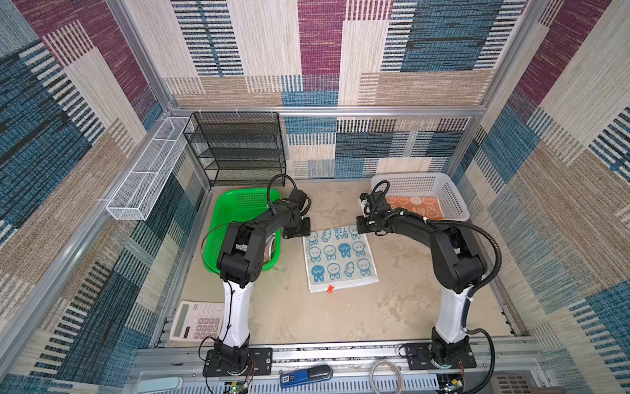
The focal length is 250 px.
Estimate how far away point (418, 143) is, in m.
1.12
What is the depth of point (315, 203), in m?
1.15
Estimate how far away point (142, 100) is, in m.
0.82
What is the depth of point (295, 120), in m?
1.02
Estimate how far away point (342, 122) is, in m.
1.03
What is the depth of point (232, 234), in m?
0.58
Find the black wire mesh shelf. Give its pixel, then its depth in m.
(236, 148), 1.116 m
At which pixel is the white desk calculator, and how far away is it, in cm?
(193, 321), 80.9 cm
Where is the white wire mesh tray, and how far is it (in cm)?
(136, 196), 71.9 cm
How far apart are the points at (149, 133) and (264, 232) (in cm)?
60.0
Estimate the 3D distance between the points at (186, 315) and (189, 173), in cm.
60.2
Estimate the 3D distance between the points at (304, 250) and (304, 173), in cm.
42.1
